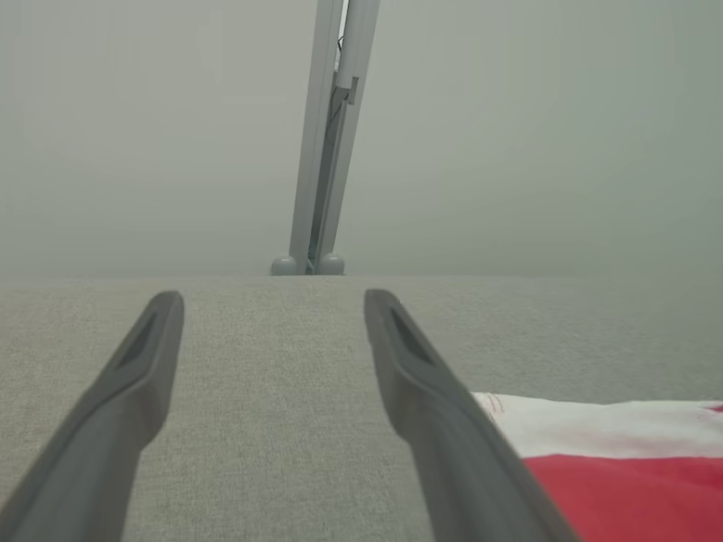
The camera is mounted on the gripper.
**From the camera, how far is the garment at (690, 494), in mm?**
The range from the camera to the garment at (690, 494) is 244 mm.

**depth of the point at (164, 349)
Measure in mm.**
Measured from the camera, the point at (164, 349) is 83 mm away.

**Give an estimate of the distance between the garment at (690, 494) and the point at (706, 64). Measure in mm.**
The distance from the garment at (690, 494) to the point at (706, 64) is 734 mm.

